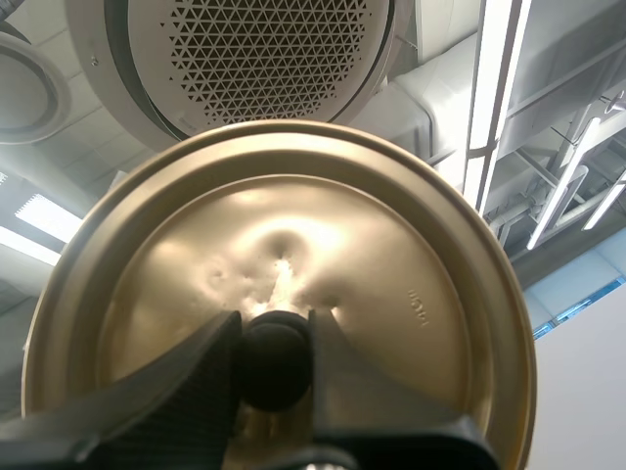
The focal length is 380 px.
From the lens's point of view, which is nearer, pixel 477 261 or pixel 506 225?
pixel 477 261

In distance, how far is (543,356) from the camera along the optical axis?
413 mm

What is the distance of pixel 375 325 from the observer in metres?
0.147

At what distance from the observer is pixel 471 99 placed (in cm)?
170.3

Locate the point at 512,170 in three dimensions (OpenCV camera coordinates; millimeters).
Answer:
(1883, -619, 3712)

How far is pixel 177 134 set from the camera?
109.8 cm

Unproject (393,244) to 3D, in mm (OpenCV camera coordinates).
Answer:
(29, 4, 153)

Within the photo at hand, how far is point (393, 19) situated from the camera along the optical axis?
1173 mm

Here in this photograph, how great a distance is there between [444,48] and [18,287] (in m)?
2.917

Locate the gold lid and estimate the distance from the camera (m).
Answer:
(293, 264), 0.151 m

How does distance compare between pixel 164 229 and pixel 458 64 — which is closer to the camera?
pixel 164 229

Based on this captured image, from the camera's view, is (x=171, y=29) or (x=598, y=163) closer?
(x=171, y=29)

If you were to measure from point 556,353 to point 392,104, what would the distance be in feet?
5.586

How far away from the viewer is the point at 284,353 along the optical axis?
11.9 cm

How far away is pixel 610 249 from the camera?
4.688 meters

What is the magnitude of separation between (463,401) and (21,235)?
1383 millimetres

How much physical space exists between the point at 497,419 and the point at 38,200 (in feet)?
4.302

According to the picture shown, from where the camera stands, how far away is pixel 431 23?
1.807 metres
